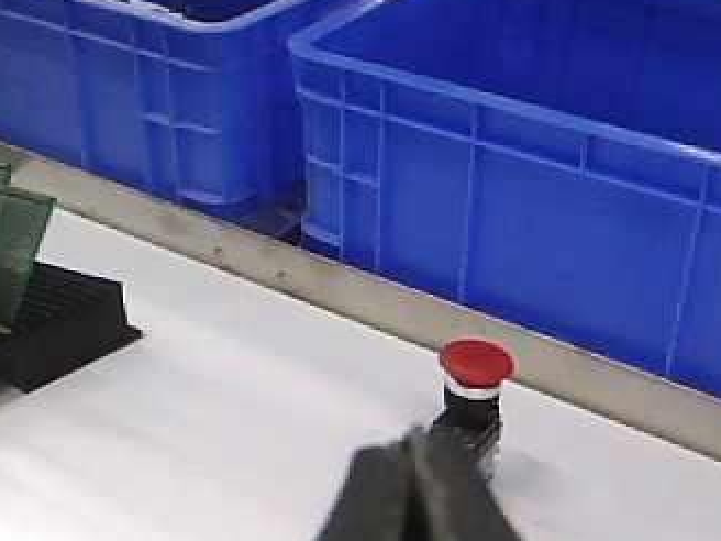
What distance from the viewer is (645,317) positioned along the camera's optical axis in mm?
627

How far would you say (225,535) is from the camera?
0.527 metres

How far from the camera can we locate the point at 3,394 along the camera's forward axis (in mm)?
617

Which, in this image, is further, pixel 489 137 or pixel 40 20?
pixel 40 20

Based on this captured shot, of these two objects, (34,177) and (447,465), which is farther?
(34,177)

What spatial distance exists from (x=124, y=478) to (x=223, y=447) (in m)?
0.056

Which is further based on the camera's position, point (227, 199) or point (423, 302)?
point (227, 199)

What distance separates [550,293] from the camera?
0.658m

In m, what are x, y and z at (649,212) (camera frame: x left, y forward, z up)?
(-0.160, 0.593, 0.032)

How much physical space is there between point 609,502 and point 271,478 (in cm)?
17.9

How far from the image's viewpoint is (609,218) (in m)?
0.609

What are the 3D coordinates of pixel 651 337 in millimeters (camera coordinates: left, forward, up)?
(-171, 632, -39)

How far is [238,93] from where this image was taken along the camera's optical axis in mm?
748

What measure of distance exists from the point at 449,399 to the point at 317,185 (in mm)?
223

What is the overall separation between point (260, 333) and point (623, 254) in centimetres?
24.0

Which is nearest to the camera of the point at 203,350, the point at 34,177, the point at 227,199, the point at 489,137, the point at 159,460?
the point at 159,460

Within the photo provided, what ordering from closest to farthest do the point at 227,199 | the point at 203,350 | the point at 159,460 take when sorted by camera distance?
the point at 159,460
the point at 203,350
the point at 227,199

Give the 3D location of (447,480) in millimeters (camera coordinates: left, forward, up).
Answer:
(-8, 102, -20)

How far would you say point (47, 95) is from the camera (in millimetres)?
826

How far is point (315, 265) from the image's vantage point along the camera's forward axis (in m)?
0.741

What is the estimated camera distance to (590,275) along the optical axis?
636 mm

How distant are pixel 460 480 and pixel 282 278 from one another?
66.2 centimetres

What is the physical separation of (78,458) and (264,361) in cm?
14.2
